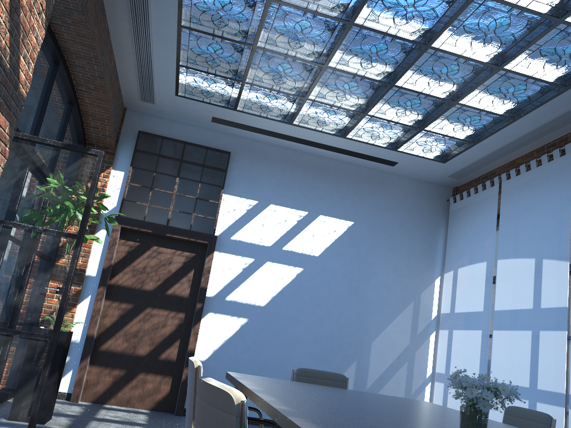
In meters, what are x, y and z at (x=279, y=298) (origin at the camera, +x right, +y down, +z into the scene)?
(-0.08, 0.93, 7.08)

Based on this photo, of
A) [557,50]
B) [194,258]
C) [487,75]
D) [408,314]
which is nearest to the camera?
[557,50]

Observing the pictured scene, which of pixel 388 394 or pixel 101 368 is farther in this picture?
pixel 388 394

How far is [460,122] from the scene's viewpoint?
5.96m

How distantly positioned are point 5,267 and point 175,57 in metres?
2.91

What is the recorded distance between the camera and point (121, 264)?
6.72 m

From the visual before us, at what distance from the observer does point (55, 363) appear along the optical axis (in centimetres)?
485

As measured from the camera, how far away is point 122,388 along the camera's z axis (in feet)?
21.1

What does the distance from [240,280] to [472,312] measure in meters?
3.22

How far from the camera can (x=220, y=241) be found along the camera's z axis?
7.03 m

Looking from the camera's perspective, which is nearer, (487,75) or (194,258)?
(487,75)

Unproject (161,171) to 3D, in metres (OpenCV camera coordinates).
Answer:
(-1.75, -0.88, 6.98)

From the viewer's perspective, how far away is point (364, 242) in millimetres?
7532

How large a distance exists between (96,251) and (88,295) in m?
0.60

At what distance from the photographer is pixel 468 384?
213 cm

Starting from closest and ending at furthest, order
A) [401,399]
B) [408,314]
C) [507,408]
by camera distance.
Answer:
[507,408] < [401,399] < [408,314]

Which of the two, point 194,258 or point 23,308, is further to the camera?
point 194,258

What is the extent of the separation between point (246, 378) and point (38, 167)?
8.07 feet

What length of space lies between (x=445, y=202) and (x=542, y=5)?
429cm

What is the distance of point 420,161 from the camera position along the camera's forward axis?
724cm

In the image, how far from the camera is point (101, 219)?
671 cm

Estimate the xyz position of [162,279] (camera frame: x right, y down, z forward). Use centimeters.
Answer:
(-169, 63, 681)

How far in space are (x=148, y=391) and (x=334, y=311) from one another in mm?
2796
